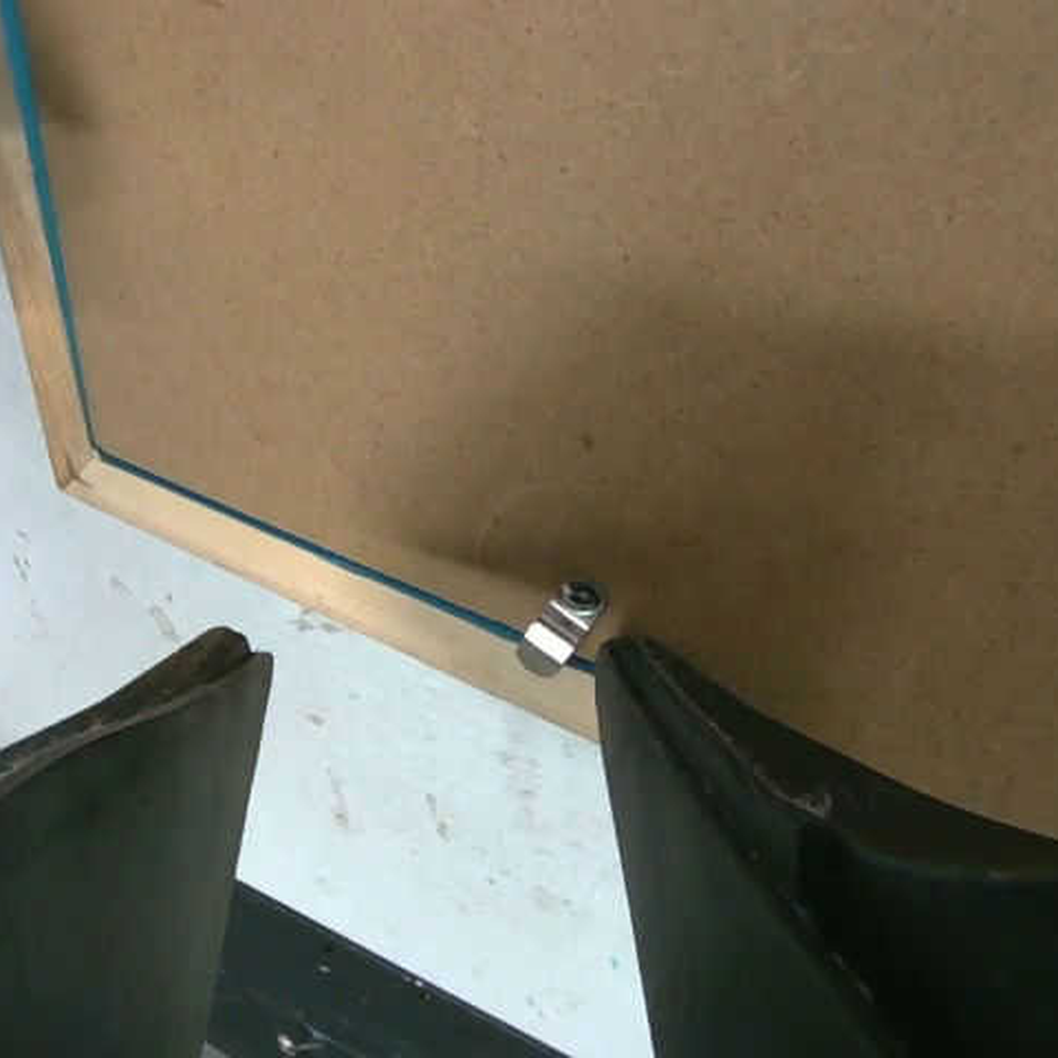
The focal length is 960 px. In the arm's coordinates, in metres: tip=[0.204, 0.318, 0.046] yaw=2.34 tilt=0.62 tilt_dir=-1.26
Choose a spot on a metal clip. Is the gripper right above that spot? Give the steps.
Metal clip: at (560, 624)
Where the gripper would land: (489, 580)
Error right in the image ~ 0.016 m
Error up in the image ~ 0.002 m
Image right, in the arm's axes = (cos(yaw), sin(yaw)) = (cos(2.34), sin(2.34)) = (-0.696, 0.718)
Image up, in the arm's axes = (-sin(yaw), cos(yaw)) = (-0.718, -0.696)
Move = error right * image right + error up * image up = 0.016 * (-0.696, 0.718) + 0.002 * (-0.718, -0.696) = (-0.013, 0.010) m
Target = tip + move = (0.204, 0.318) + (-0.013, 0.010) = (0.191, 0.328) m
Length of the move = sqrt((-0.013)**2 + 0.010**2) = 0.016 m
Lined up (within 0.02 m)? 0.016 < 0.02, so yes
